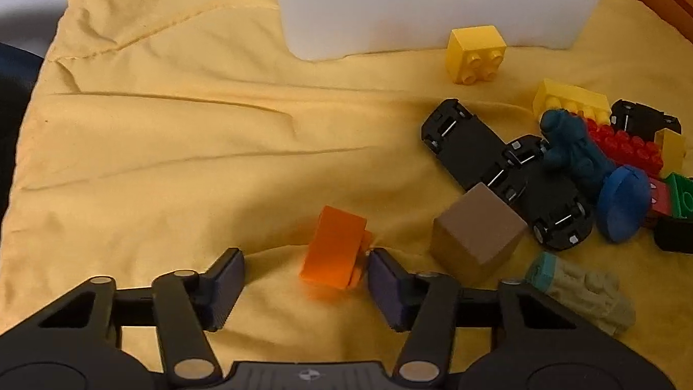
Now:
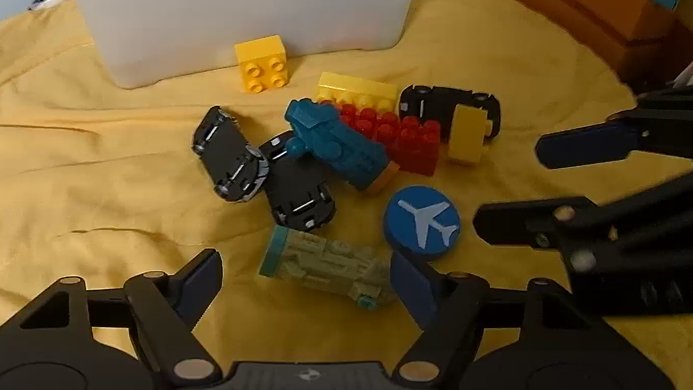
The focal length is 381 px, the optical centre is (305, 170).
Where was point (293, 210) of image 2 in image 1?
[555, 224]
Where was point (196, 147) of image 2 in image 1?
[430, 143]
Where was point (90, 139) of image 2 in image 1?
[284, 122]
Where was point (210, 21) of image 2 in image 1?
[428, 0]
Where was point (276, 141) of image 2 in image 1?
[516, 145]
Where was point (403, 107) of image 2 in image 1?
[613, 120]
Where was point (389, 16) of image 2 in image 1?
[578, 20]
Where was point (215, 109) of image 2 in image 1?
[452, 103]
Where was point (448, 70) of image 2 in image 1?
[625, 81]
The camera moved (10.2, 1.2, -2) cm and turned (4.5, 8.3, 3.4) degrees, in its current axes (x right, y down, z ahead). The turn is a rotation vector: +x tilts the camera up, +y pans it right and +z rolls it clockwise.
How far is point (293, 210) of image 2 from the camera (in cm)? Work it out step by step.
In image 1: (555, 224)
Lens distortion: too large to triangulate
Depth by eye ≈ 18.3 cm
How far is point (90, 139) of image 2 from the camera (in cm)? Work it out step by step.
In image 1: (284, 122)
Lens distortion: too large to triangulate
Depth by eye ≈ 23.1 cm
